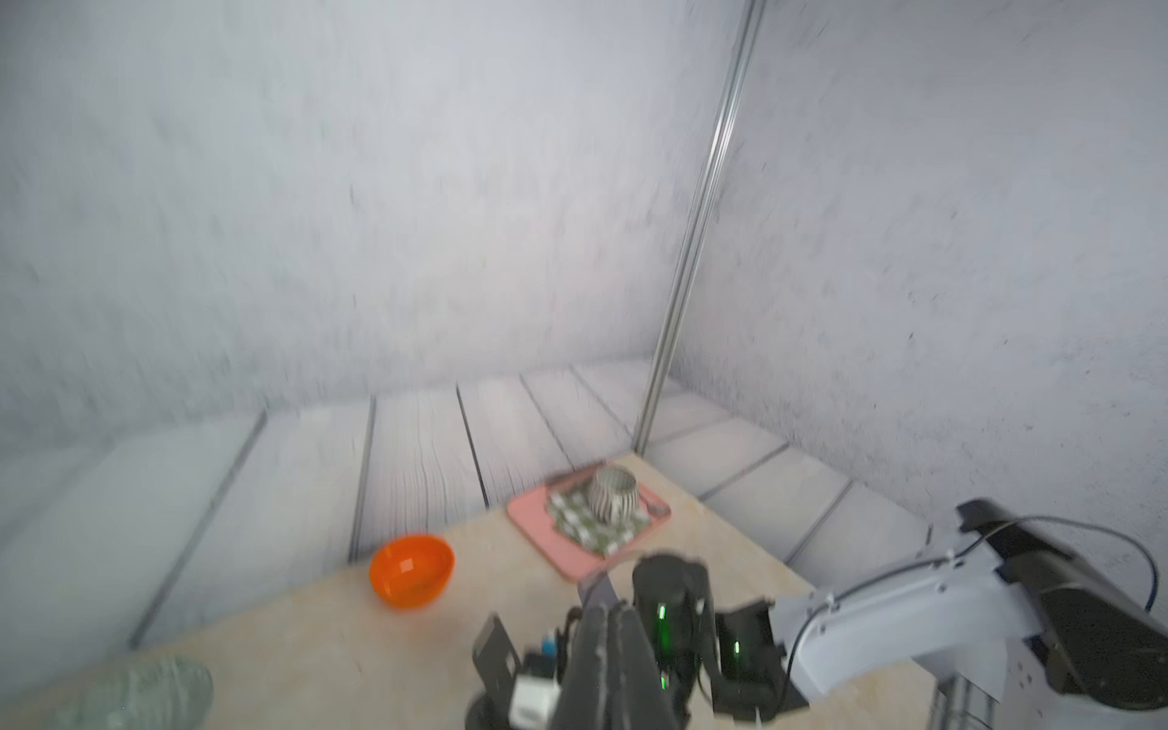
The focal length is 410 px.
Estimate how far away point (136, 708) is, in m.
0.41
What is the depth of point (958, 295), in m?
0.61
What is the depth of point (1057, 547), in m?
0.29
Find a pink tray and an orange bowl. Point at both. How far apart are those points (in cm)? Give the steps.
Pink tray: pixel (573, 561), depth ≈ 68.4 cm
Orange bowl: pixel (411, 566), depth ≈ 59.3 cm
Gap in the image plane ≈ 23.2 cm
Depth gap = 68.4 − 59.3 = 9.1 cm
Distance = √(gap in the image plane² + depth gap²) = √(23.2² + 9.1²) = 24.9 cm
